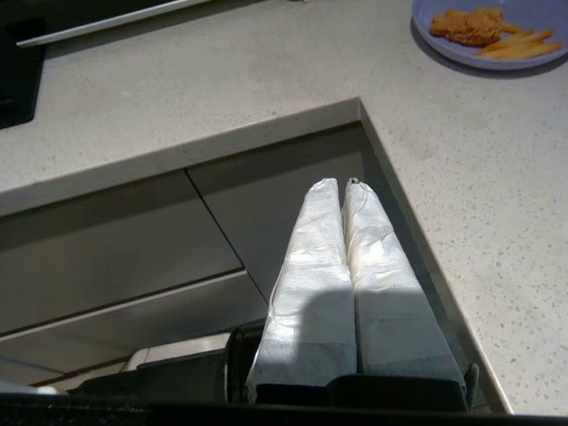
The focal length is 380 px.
Tell me the distance from the viewpoint to the plate at (504, 29). [cm]
Answer:
~44.1 cm
Between the spot at pixel (286, 107) and the plate at (504, 29), what's the distance? [cm]
Answer:
~28.1 cm
From where this photo was taken, how far away is the spot at pixel (545, 397)? [cm]
Answer:
~25.9 cm
How far away from the viewer does the spot at pixel (5, 366) sit? [cm]
Answer:
~88.6 cm
What distance is the spot at pixel (177, 318) from the camera at? [cm]
Answer:
~86.4 cm
depth from camera for the spot at pixel (131, 260)
[cm]
Answer:
~63.0 cm
What depth does the camera see the spot at pixel (108, 330) at? [cm]
Answer:
~84.3 cm
What distance separates the spot at pixel (541, 148) from the camera? [cm]
Answer:
~36.1 cm
